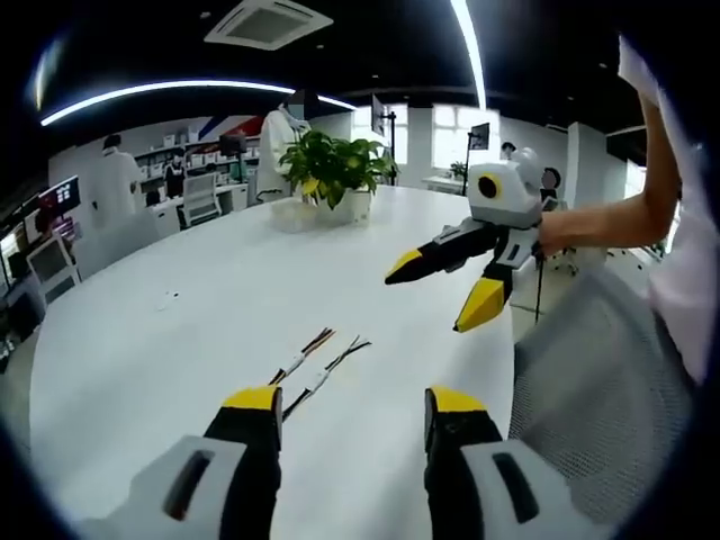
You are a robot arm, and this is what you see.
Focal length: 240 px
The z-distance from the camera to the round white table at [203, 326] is 312 mm.
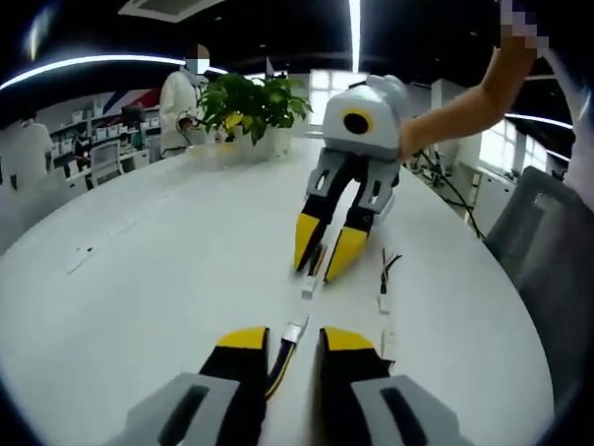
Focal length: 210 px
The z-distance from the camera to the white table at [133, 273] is 164 mm.
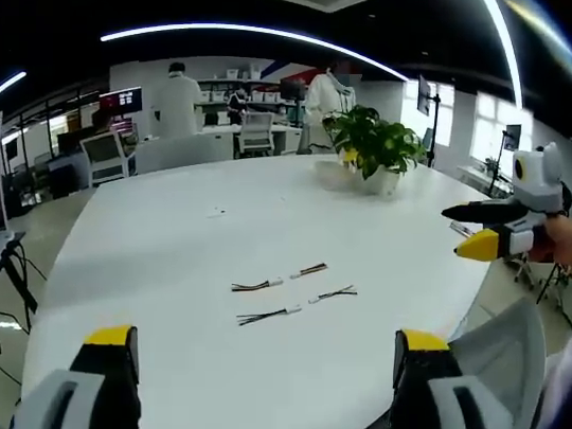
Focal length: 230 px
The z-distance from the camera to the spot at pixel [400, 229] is 596 mm.
